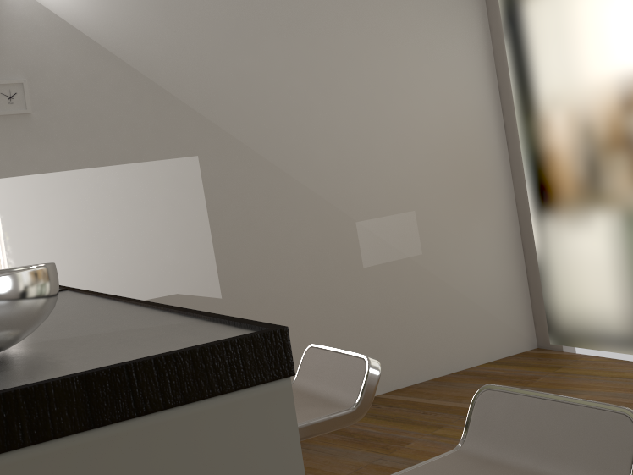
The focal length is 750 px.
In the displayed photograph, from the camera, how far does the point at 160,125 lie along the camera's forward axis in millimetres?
4272

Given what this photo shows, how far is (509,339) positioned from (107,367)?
193 inches

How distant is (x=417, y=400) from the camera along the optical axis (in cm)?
458

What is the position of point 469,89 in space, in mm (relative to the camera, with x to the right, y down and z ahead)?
(1085, -1051, 5268)

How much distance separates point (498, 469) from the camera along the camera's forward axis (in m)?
1.36

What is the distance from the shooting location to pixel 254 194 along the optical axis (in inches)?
178

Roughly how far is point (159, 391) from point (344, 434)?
3.54 metres

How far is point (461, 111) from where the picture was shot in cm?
523

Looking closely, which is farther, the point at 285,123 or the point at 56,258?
the point at 285,123

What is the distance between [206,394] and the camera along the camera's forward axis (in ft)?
2.52

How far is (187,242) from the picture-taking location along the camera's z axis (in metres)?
4.32

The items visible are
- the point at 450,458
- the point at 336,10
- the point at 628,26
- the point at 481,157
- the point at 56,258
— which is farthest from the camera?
the point at 481,157

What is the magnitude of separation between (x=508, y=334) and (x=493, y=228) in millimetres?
759

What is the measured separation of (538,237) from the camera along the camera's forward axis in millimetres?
5242

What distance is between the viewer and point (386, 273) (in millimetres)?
4911

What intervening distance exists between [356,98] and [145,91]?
4.53 feet

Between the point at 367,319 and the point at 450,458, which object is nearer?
the point at 450,458

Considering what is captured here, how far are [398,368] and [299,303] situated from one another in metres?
0.84

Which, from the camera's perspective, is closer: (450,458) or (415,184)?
(450,458)

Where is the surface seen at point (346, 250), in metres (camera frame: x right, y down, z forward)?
(0.19, 0.08, 4.78)

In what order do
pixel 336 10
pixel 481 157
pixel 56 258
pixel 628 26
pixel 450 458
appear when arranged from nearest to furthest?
1. pixel 450 458
2. pixel 56 258
3. pixel 628 26
4. pixel 336 10
5. pixel 481 157

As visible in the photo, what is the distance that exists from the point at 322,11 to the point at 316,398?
329 centimetres

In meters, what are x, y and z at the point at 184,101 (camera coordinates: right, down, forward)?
(-0.77, -0.79, 4.34)
